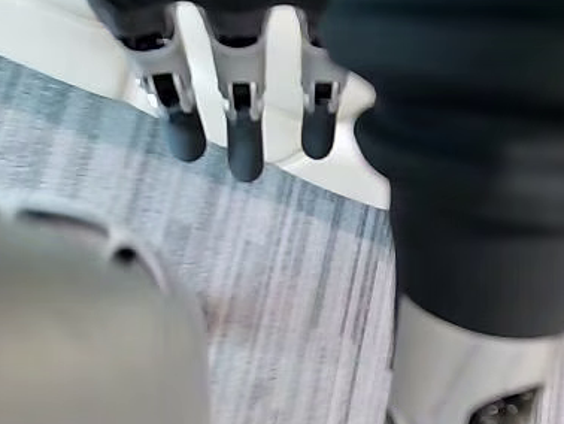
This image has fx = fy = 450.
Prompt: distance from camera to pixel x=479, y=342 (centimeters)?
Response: 6.9 cm

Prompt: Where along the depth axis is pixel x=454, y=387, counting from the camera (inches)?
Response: 2.9 in

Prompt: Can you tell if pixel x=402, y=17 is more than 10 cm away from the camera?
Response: no

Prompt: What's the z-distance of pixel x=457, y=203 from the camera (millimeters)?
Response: 63 mm

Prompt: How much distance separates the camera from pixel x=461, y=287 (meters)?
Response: 0.069 m

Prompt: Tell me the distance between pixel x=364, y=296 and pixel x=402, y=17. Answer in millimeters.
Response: 664 mm

